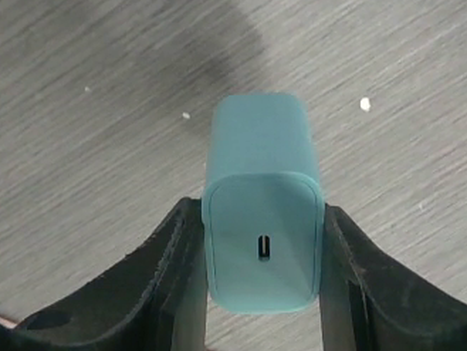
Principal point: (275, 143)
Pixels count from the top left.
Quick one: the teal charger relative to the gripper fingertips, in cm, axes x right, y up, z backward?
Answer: (0.1, 0.6, 2.6)
